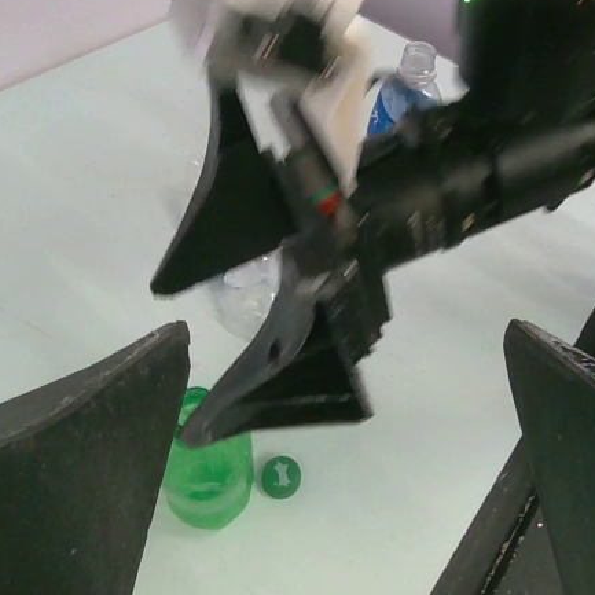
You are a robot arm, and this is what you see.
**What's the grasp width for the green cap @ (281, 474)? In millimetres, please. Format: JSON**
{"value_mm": 29}

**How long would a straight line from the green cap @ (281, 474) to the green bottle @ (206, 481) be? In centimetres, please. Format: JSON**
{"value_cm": 11.4}

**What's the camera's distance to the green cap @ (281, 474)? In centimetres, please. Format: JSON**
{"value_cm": 40.9}

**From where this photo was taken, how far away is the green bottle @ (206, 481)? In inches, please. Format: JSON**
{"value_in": 12.0}

